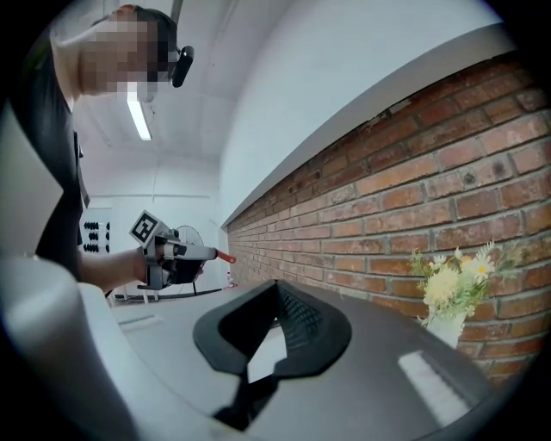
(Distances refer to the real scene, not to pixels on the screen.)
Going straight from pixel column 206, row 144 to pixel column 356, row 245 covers 128.7 inches.
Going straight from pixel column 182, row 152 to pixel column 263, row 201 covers 119.3 inches.
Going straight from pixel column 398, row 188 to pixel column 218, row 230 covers 114.9 inches.
